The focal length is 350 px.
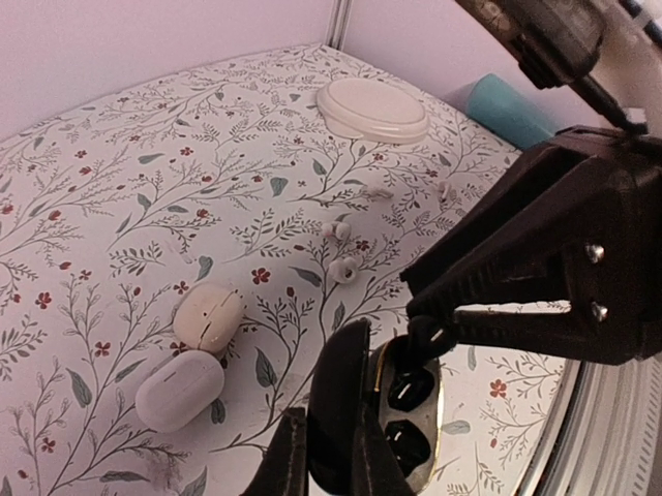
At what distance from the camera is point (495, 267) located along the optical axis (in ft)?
0.31

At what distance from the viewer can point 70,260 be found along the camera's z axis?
26.2 cm

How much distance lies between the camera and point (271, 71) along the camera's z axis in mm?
585

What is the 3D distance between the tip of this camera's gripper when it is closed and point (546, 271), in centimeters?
9.8

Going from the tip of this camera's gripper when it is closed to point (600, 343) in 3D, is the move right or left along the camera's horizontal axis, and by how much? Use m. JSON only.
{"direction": "right", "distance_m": 0.086}

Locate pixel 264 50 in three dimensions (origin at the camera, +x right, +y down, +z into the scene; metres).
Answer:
(-0.134, -0.406, 0.657)

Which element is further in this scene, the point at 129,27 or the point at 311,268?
the point at 129,27

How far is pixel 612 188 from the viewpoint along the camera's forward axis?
69 millimetres

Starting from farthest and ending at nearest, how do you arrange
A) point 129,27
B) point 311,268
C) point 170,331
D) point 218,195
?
point 129,27, point 218,195, point 311,268, point 170,331

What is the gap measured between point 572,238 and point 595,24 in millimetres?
62

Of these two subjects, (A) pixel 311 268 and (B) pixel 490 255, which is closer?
(B) pixel 490 255

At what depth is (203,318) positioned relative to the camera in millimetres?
234

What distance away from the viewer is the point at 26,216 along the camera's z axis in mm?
280

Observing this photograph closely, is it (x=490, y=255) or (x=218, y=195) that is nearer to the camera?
(x=490, y=255)

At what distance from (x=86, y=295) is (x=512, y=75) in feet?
2.40

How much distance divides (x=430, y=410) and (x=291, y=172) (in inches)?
13.10

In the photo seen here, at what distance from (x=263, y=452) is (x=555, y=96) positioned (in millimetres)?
693

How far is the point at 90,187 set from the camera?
0.32 metres

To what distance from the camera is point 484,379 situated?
0.27 m

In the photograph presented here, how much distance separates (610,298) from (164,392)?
231 mm

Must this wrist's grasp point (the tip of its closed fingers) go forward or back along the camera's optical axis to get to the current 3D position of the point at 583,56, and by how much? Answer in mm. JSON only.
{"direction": "back", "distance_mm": 23}

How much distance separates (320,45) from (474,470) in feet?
2.74

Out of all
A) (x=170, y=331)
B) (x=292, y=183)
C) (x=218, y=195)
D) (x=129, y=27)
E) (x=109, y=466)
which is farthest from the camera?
(x=129, y=27)

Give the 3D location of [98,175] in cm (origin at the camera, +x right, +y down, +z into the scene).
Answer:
(-26.1, -7.8, 33.9)

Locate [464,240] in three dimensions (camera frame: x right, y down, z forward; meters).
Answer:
(0.051, -0.001, 0.125)

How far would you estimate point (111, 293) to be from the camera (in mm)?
253

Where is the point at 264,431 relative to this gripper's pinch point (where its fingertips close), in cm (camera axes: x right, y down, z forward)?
(-4.4, 7.5, 11.9)
